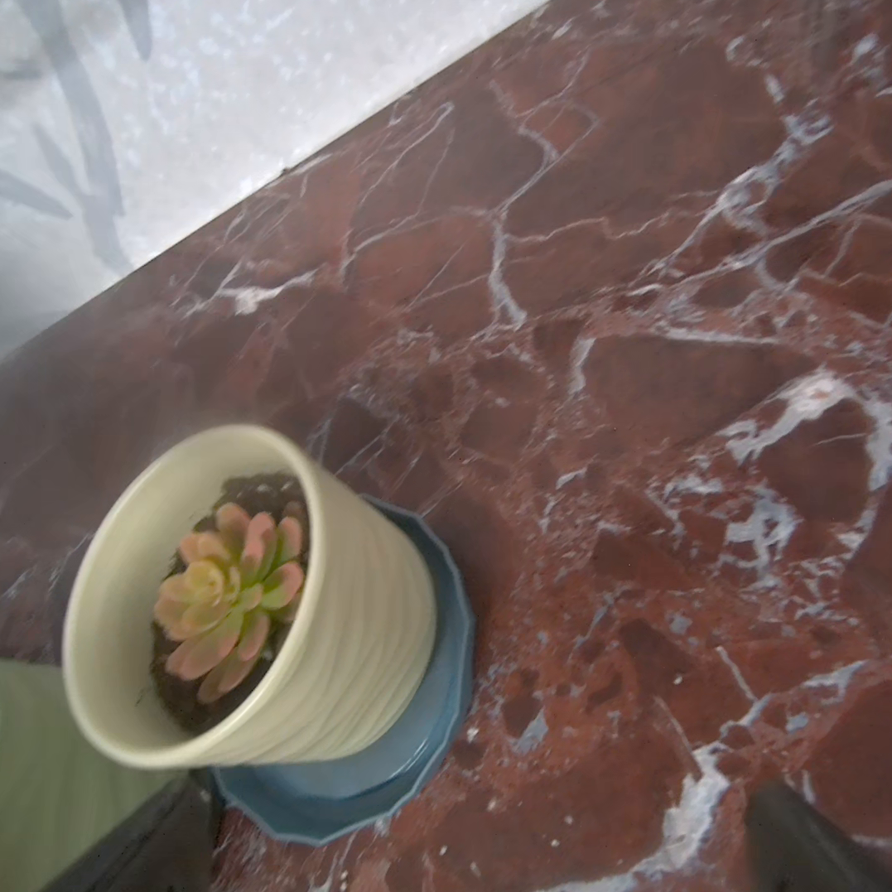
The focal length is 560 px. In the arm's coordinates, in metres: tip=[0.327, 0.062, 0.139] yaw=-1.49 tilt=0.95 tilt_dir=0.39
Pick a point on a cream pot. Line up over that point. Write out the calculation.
Cream pot: at (368, 605)
Going straight down, the gripper lands at: (615, 779)
Error right in the image ≈ -0.062 m
Error up in the image ≈ 0.048 m
Image right, in the arm's axes = (cos(yaw), sin(yaw)) = (cos(-1.49), sin(-1.49)) = (0.081, -0.997)
Image up, in the arm's axes = (-sin(yaw), cos(yaw)) = (0.997, 0.081)
Move = error right * image right + error up * image up = -0.062 * (0.081, -0.997) + 0.048 * (0.997, 0.081) = (0.043, 0.066) m
Target = tip + move = (0.327, 0.062) + (0.043, 0.066) = (0.370, 0.128) m
Distance to move = sqrt(0.043^2 + 0.066^2) = 0.079 m
Lined up before moving (within 0.02 m)? 0.079 >= 0.02, so no
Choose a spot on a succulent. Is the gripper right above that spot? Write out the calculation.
Succulent: at (226, 605)
Going straight down, the gripper lands at: (615, 779)
Error right in the image ≈ -0.105 m
Error up in the image ≈ 0.048 m
Image right, in the arm's axes = (cos(yaw), sin(yaw)) = (cos(-1.49), sin(-1.49)) = (0.081, -0.997)
Image up, in the arm's axes = (-sin(yaw), cos(yaw)) = (0.997, 0.081)
Move = error right * image right + error up * image up = -0.105 * (0.081, -0.997) + 0.048 * (0.997, 0.081) = (0.039, 0.109) m
Target = tip + move = (0.327, 0.062) + (0.039, 0.109) = (0.366, 0.171) m
Distance to move = sqrt(0.039^2 + 0.109^2) = 0.116 m
Lined up (within 0.02 m)? 0.116 >= 0.02, so no
